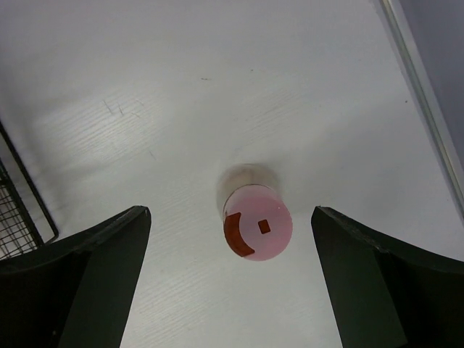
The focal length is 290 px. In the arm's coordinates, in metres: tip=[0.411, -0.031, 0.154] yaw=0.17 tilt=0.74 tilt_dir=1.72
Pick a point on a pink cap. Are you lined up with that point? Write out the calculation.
Pink cap: pixel (257, 228)
Going straight down, the gripper lands at: (229, 176)
Offset right in the image ≈ 0.018 m
Offset up in the image ≈ -0.022 m
Image right, in the arm's axes = (cos(yaw), sin(yaw)) = (cos(0.17), sin(0.17)) = (0.986, 0.169)
Image up, in the arm's axes = (-sin(yaw), cos(yaw)) = (-0.169, 0.986)
Move = offset right × image right + offset up × image up = 0.018 × (0.986, 0.169) + (-0.022) × (-0.169, 0.986) = (0.021, -0.019) m
Target = tip + move = (0.411, -0.031) + (0.021, -0.019) = (0.432, -0.050) m
Length of the move = √(0.021² + (-0.019)²) = 0.028 m
Lined up (within 0.02 m)? 0.028 ≥ 0.02, so no
